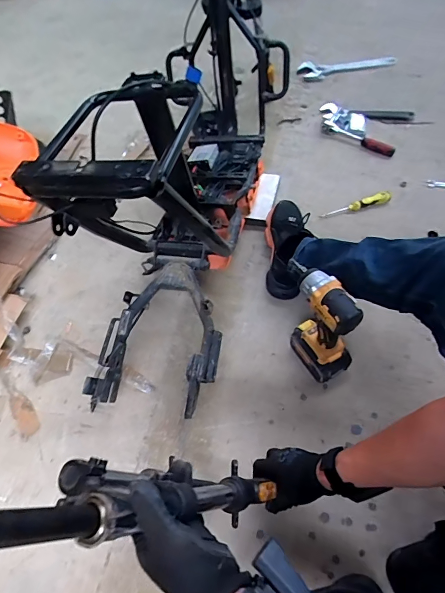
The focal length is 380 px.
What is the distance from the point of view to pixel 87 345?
0.930 metres

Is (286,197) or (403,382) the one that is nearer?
(403,382)

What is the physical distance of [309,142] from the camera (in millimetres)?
1270

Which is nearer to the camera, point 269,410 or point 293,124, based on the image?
point 269,410

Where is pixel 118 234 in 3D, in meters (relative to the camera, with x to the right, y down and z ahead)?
(-0.212, -0.128, 0.772)

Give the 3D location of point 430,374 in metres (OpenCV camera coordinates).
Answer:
(0.441, 0.166, 0.799)

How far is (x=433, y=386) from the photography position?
0.788 meters

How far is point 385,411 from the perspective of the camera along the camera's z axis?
0.771 metres

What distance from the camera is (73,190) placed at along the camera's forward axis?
1.644 feet

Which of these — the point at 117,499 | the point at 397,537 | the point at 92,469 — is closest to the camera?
the point at 117,499

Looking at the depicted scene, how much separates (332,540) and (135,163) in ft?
2.312

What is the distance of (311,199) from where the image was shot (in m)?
1.103

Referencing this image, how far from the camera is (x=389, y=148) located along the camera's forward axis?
1.166m

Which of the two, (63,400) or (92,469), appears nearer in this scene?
(92,469)

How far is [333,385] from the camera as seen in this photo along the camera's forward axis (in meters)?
0.813

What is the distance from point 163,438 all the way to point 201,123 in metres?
0.977

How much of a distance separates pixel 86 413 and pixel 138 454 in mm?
157

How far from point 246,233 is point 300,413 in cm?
49.9

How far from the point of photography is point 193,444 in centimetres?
76.6

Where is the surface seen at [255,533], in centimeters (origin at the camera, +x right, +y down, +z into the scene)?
(5.9, 42.6, 67.7)

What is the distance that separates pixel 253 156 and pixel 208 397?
26.73 inches

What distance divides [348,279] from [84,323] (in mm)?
646

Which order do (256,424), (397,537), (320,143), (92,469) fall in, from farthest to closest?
(320,143) → (256,424) → (397,537) → (92,469)
